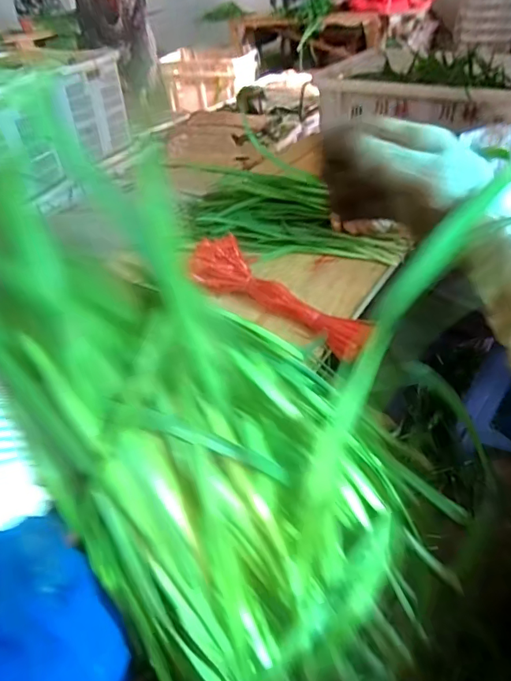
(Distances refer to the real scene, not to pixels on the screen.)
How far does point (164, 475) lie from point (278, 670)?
0.416ft

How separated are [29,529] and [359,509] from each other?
7.16 inches

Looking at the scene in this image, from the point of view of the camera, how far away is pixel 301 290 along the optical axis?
2.457 feet

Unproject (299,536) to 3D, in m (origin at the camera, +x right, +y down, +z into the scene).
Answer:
(0.024, 0.106, 0.228)

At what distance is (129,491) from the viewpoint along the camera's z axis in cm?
20.7

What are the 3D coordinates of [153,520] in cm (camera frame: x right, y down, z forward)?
(-5.0, 8.9, 21.0)

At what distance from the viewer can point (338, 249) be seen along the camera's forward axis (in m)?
0.789

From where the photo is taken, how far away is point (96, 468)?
205 mm

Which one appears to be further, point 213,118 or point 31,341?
point 213,118

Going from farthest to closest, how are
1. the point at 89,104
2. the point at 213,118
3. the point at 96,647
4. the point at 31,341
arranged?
the point at 213,118
the point at 89,104
the point at 96,647
the point at 31,341

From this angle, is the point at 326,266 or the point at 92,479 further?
the point at 326,266

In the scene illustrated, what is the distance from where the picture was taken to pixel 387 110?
1273mm

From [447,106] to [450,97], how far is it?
0.170 feet

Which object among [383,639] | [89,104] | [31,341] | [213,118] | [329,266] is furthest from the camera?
[213,118]

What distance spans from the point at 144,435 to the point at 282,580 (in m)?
0.109

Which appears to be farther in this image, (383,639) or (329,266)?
(329,266)

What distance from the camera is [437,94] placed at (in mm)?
1174

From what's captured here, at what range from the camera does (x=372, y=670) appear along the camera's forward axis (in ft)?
0.824

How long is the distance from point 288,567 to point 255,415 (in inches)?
3.31

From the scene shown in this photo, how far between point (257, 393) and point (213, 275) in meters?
0.486

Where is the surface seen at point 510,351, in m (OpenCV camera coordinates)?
(0.165, 0.009, 0.286)

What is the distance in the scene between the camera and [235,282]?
70.5 centimetres

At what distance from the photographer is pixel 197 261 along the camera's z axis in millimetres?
705
